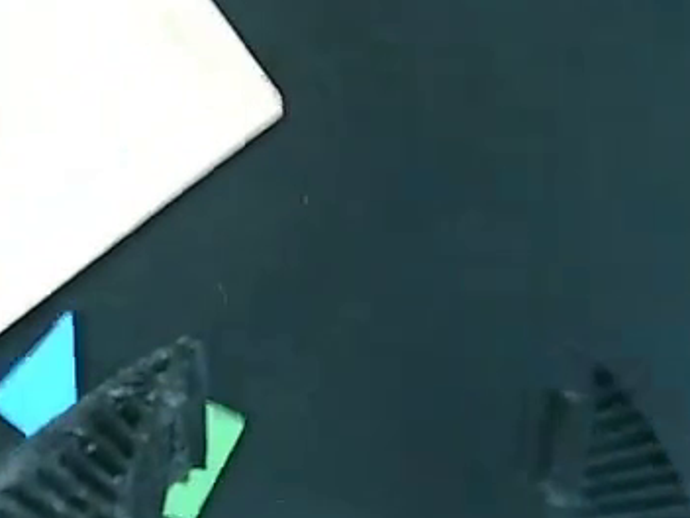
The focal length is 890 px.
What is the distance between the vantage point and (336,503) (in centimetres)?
29.2

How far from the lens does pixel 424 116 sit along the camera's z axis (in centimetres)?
28.6

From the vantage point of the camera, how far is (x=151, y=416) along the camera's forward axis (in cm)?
11.1

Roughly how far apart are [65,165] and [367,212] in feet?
0.310

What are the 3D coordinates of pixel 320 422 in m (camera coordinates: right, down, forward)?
(-0.008, 0.053, 0.287)

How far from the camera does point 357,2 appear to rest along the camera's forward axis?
27.4cm

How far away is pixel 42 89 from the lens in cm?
24.5

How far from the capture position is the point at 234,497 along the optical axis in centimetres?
28.0

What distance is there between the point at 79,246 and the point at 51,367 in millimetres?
37

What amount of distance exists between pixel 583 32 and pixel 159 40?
0.140m

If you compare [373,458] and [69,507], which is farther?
[373,458]

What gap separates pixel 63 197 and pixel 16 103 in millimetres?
29

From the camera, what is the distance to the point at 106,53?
0.249m

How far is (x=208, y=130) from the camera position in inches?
10.32

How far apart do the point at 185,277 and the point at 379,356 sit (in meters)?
0.069

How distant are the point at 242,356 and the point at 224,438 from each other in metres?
0.026

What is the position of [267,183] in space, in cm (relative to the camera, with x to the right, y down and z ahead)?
(-2.4, -2.3, 27.2)

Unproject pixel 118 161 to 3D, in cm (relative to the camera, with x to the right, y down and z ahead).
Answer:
(-6.6, -2.8, 25.4)

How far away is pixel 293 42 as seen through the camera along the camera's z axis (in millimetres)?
269

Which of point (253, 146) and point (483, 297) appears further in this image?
point (483, 297)

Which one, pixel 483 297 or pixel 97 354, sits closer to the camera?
pixel 97 354

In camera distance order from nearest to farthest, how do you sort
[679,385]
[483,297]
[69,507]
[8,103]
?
[69,507] → [8,103] → [483,297] → [679,385]

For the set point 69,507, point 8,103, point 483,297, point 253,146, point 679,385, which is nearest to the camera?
point 69,507
